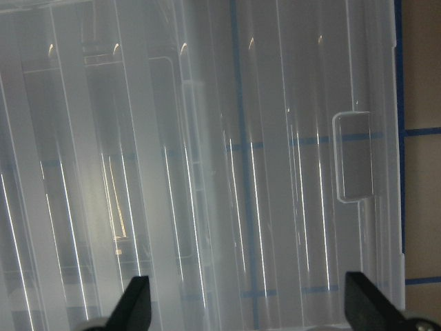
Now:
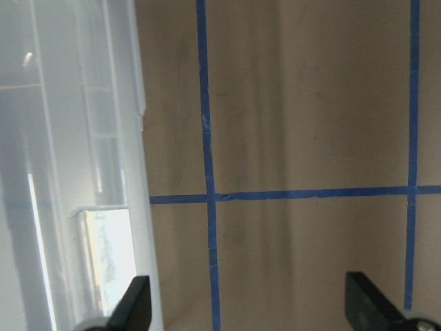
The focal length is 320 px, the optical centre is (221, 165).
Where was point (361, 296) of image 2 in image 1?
on the gripper
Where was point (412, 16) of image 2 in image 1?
out of view
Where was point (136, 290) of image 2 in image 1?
on the gripper
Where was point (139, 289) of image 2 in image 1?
on the gripper
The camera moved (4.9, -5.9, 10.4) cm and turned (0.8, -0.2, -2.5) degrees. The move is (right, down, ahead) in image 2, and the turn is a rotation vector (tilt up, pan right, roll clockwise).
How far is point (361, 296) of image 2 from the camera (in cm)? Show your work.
In image 1: it moves with the camera, so can't triangulate
Depth ≈ 12.7 cm
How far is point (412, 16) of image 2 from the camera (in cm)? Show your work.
In image 1: out of view, so can't triangulate
Depth ≈ 35.5 cm
